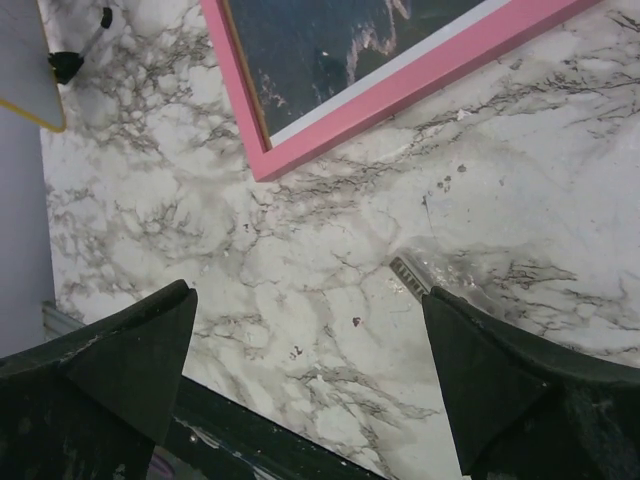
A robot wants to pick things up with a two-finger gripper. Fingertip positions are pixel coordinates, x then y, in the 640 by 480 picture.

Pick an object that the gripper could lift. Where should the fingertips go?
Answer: [[392, 285], [426, 256]]

